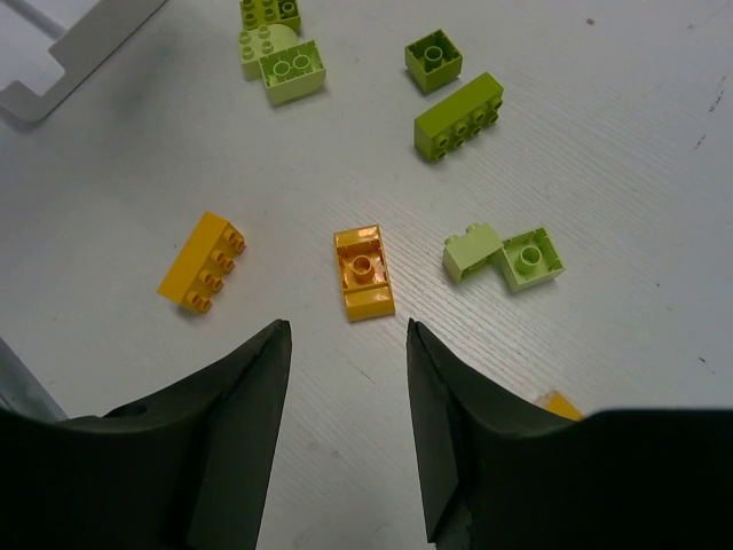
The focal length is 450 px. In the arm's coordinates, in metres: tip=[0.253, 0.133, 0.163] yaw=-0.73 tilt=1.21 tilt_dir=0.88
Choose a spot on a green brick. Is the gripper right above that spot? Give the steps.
Green brick: at (466, 111)
Where the gripper would land: (378, 381)
Gap right in the picture: about 0.062 m
Gap up in the picture: about 0.176 m
Picture right, in the arm's axes = (cos(yaw), sin(yaw)) = (cos(-0.73), sin(-0.73)) = (0.745, -0.667)
Picture up, in the arm's axes = (-sin(yaw), cos(yaw)) = (0.667, 0.745)
Move = gap right * picture right + gap up * picture up = 0.062 * (0.745, -0.667) + 0.176 * (0.667, 0.745) = (0.164, 0.090) m
Goal = tip + move = (0.253, 0.133) + (0.164, 0.090) = (0.417, 0.223) m
Length of the move = sqrt(0.164^2 + 0.090^2) = 0.187 m
Lined up (within 0.02 m)? 0.187 >= 0.02, so no
